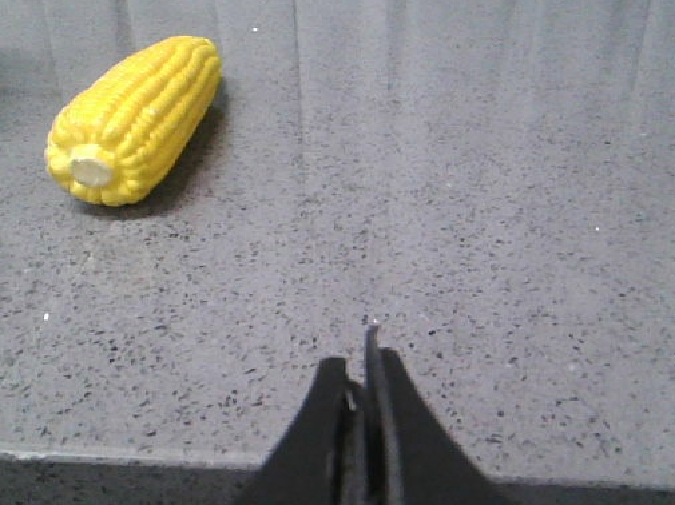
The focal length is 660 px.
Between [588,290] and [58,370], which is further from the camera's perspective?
[588,290]

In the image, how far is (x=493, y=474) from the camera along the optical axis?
17.9 centimetres

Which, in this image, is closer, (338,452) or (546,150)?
(338,452)

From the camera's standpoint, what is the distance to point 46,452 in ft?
0.615

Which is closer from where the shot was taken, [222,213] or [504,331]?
[504,331]

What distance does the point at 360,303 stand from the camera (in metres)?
0.240

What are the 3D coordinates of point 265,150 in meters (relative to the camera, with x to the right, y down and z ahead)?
(-0.039, -0.055, 0.350)

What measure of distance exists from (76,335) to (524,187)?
0.205m

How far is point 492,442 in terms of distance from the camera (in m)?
0.188

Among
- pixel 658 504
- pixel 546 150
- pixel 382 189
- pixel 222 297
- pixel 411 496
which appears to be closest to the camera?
pixel 411 496

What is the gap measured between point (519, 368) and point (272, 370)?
7.9 centimetres

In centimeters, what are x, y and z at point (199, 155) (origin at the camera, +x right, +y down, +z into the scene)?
(-7.2, -5.1, 34.5)

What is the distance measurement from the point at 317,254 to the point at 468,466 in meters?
0.190

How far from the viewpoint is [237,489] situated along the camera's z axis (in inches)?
7.29

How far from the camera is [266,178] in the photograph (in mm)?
322

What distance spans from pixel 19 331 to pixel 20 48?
1.159ft

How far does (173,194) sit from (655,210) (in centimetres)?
22.0

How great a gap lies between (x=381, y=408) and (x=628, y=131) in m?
0.326

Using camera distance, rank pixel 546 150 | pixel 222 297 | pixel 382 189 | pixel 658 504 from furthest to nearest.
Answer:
pixel 546 150 → pixel 382 189 → pixel 222 297 → pixel 658 504

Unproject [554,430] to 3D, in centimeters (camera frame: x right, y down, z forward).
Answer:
(6.2, 5.1, 19.1)

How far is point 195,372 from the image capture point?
0.213 m

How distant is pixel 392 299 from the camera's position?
0.241m

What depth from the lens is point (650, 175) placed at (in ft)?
1.055
